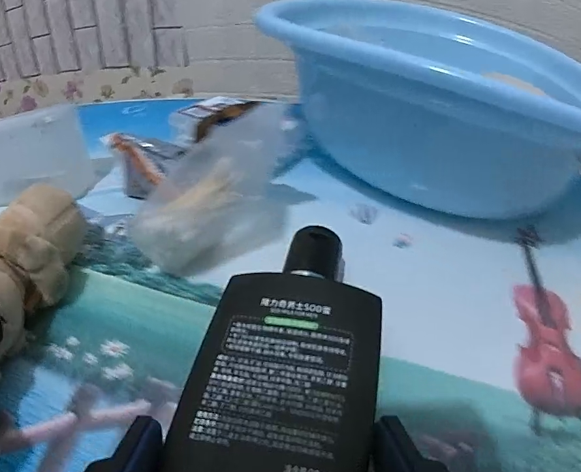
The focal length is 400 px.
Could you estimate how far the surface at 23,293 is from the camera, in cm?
Estimated at 14.3 centimetres.
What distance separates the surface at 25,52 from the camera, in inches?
Approximately 31.5 inches.
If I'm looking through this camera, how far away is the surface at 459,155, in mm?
Close to 173 millimetres.
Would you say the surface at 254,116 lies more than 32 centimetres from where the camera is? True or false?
false
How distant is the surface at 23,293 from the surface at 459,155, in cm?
Approximately 20.3 centimetres.
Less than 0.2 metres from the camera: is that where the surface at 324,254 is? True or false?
true
